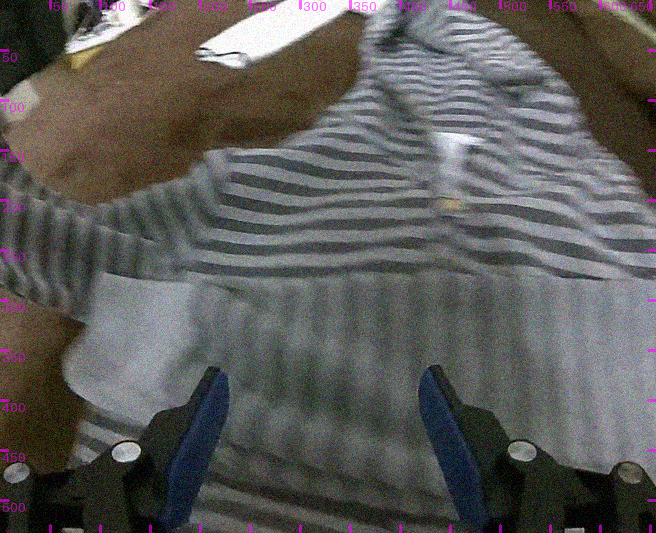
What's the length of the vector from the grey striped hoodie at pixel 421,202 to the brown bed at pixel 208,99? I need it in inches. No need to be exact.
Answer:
about 12 inches
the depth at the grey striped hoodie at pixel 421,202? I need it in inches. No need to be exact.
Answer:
about 10 inches
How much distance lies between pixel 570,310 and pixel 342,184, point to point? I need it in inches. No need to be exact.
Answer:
about 7 inches
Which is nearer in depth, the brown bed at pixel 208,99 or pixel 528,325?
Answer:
pixel 528,325
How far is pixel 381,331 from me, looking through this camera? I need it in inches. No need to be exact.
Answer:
about 8 inches
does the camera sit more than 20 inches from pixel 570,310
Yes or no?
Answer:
no
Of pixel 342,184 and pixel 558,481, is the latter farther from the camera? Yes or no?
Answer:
no
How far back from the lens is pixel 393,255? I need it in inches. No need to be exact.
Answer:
about 10 inches
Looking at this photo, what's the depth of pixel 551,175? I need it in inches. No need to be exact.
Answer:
about 10 inches
